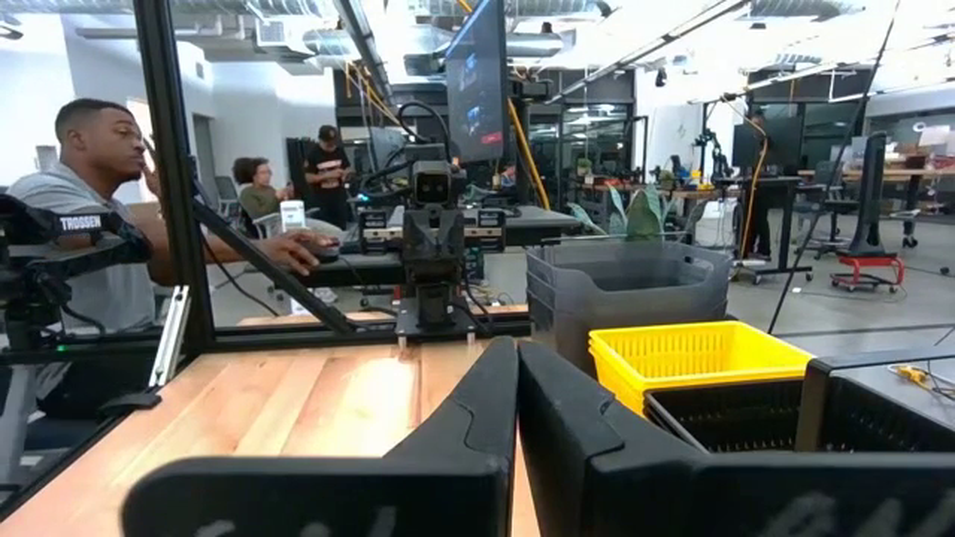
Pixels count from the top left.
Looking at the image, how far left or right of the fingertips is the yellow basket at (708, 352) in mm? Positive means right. 223
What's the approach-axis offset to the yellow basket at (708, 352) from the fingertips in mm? 330
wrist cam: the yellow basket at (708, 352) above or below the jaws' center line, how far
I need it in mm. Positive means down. 193
